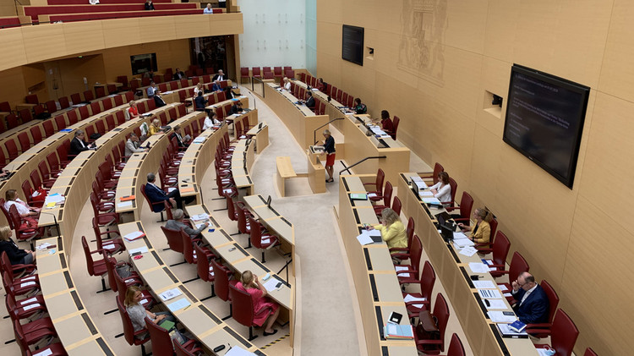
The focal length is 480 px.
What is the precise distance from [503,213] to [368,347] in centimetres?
375

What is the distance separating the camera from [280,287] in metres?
6.55

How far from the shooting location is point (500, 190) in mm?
8367

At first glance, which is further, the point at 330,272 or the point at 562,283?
the point at 330,272

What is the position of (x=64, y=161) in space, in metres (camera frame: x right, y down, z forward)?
(-6.02, -0.38, 11.39)

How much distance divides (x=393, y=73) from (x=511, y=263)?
8.77 metres

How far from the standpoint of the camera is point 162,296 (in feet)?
20.3

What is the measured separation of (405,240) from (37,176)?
742 centimetres

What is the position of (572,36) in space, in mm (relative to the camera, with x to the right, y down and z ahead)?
(3359, -1854, 6273)

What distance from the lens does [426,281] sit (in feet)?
20.2

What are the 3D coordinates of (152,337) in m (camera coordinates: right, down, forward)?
(-1.87, 1.82, 5.44)

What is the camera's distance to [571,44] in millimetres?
6289

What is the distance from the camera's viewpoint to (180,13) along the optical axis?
19.9 metres

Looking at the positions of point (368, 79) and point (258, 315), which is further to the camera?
point (368, 79)

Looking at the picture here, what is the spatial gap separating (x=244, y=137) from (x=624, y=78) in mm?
10560

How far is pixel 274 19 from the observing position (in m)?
24.6

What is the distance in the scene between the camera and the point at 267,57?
25016mm

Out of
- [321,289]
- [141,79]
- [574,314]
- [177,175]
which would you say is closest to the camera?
[574,314]

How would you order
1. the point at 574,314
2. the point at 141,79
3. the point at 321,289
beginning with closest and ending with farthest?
1. the point at 574,314
2. the point at 321,289
3. the point at 141,79

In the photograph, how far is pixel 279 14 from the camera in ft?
80.6

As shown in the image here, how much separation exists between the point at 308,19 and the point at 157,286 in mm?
19815

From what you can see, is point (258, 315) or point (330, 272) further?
point (330, 272)

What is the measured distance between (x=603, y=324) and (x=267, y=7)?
22.1 meters
